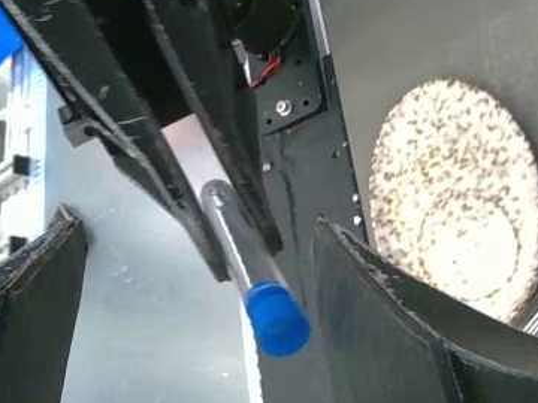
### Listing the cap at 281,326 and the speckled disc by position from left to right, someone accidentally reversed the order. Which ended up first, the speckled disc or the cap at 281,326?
the speckled disc

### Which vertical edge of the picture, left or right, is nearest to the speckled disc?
right

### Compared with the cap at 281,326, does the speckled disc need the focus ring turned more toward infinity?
yes

